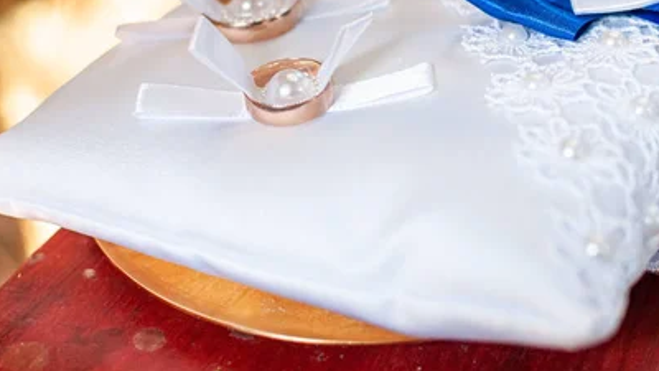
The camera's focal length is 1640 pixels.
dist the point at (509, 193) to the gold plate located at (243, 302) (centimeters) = 7
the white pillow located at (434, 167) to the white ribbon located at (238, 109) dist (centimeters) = 5
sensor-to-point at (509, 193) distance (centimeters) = 35
